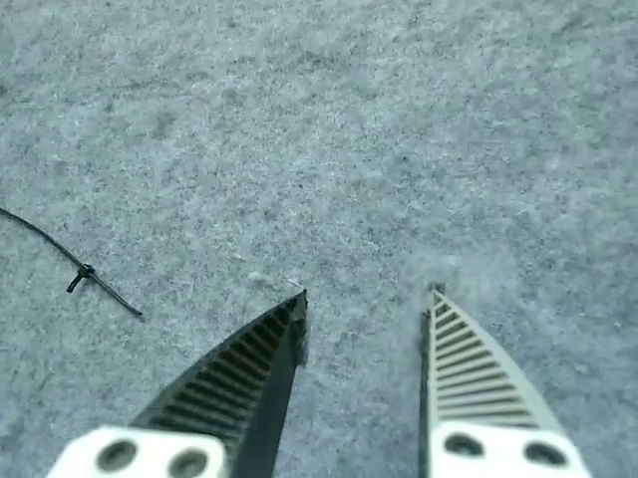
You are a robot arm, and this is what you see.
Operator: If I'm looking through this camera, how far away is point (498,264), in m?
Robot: 0.158m
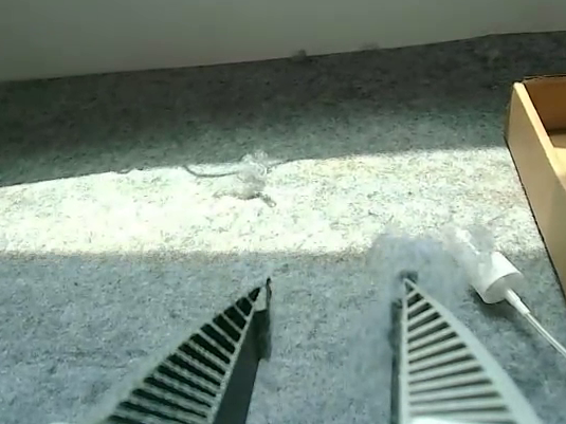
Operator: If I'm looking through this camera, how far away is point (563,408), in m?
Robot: 0.212m
